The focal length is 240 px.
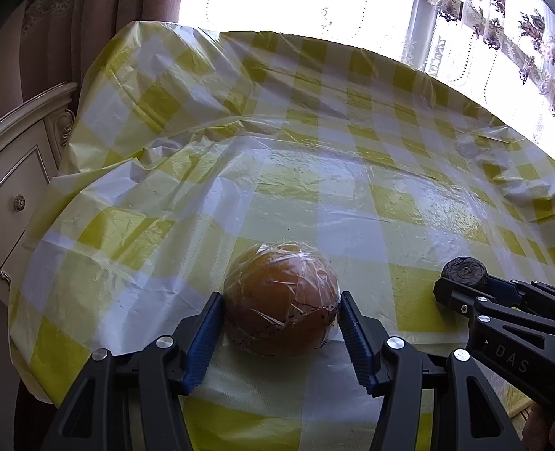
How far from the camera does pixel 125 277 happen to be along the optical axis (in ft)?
0.357

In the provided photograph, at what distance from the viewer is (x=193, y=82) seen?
29.2 centimetres

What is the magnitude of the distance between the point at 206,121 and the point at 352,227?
265mm

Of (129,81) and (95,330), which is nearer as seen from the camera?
(95,330)

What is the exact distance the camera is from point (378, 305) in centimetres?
13.7

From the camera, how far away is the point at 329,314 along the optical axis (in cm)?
10.0

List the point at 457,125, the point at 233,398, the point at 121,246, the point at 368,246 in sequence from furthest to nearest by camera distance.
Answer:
the point at 457,125 → the point at 368,246 → the point at 121,246 → the point at 233,398

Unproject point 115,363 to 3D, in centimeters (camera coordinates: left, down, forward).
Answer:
(6.0, 4.9, 5.9)

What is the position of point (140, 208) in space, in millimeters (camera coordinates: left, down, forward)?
(109, -15, 164)

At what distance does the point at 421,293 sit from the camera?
146 mm

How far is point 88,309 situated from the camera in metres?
0.083

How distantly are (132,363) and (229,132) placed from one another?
0.286 meters

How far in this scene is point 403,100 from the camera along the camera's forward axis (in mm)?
440

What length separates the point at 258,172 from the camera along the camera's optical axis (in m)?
0.230

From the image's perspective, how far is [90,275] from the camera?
0.098 meters

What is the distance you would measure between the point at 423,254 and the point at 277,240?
127 mm

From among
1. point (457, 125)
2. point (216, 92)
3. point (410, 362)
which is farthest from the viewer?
point (457, 125)

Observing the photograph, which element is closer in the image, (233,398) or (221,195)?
(233,398)

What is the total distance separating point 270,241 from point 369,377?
0.119 metres

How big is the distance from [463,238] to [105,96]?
425 millimetres

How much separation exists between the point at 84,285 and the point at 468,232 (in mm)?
350

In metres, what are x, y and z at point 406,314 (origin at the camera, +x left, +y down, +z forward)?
(-0.087, 0.059, 0.133)

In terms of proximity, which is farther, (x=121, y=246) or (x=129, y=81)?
(x=129, y=81)
